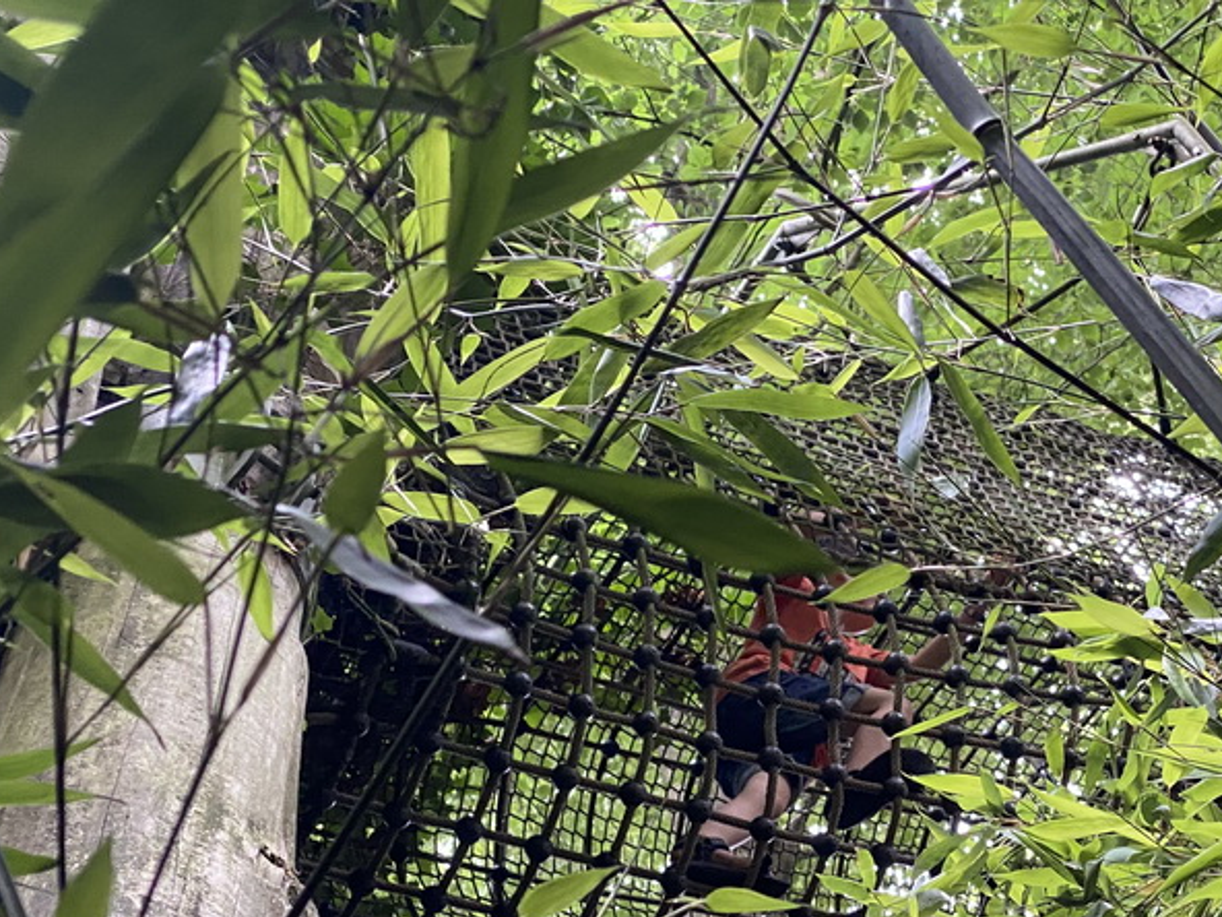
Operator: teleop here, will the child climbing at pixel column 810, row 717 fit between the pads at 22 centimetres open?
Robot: No.
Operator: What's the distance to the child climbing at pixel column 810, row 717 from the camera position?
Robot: About 521.3 centimetres.
